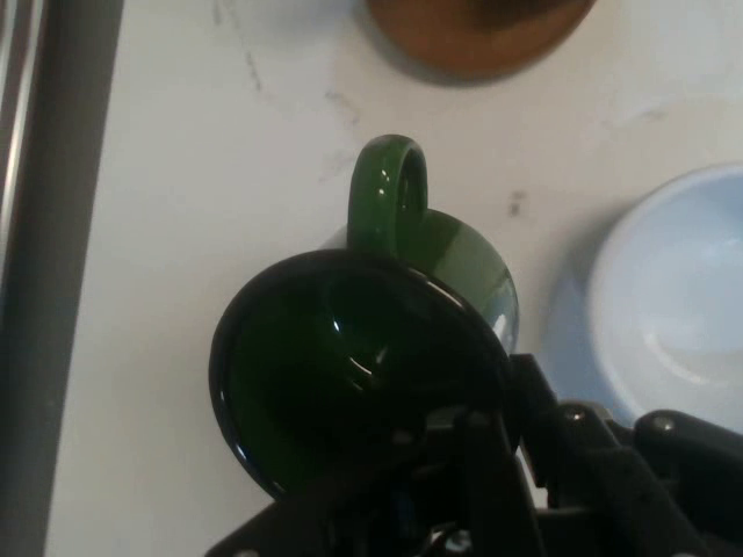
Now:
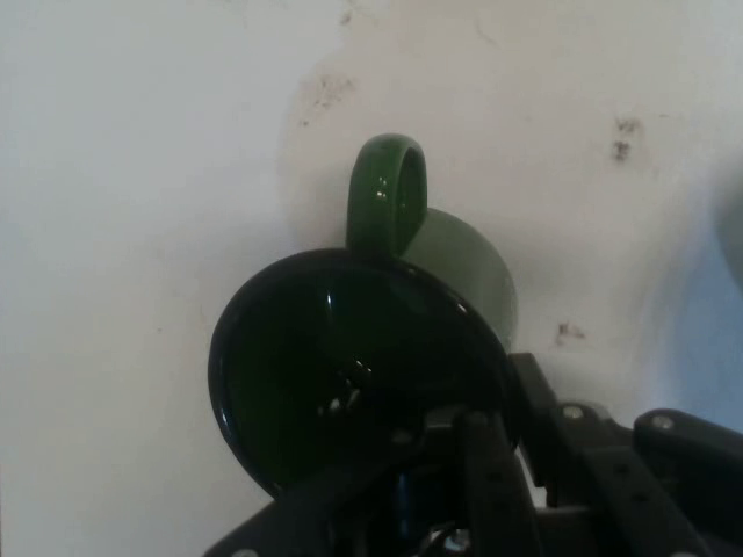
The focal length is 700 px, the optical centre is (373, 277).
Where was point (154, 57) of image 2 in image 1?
[228, 132]
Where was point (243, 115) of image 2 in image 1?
[283, 172]
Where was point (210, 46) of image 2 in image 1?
[266, 129]
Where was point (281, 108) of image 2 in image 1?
[308, 170]
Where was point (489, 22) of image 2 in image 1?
[442, 130]
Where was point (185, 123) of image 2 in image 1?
[243, 175]
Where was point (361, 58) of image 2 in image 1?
[363, 144]
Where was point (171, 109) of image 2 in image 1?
[234, 165]
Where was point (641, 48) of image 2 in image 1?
[528, 152]
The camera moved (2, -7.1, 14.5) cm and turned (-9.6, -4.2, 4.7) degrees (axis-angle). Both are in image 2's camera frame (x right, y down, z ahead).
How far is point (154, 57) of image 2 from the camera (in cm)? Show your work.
Match in image 1: (228, 132)
Lens distortion: small
Without the rotation = (228, 132) rotated by (9.6, 4.2, -4.7) degrees = (258, 18)
Parallax in x = 258 - 154 = 104 px
Pixels from centre = 258 - 373 = -115 px
Depth = (focal length * move right - pixels from centre * move ahead) / parallax = (700 * 2 - (-115) * 14.5) / 104 = (1400 - (-1667.5)) / 104 = 3067.5 / 104 = 29.5 cm
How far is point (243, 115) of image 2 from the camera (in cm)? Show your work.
Match in image 1: (283, 172)
Lens distortion: small
Without the rotation = (283, 172) rotated by (9.6, 4.2, -4.7) degrees = (319, 55)
Parallax in x = 319 - 243 = 76 px
Pixels from centre = 319 - 373 = -54 px
Depth = (focal length * move right - pixels from centre * move ahead) / parallax = (700 * 2 - (-54) * 14.5) / 76 = (1400 - (-783)) / 76 = 2183 / 76 = 28.7 cm
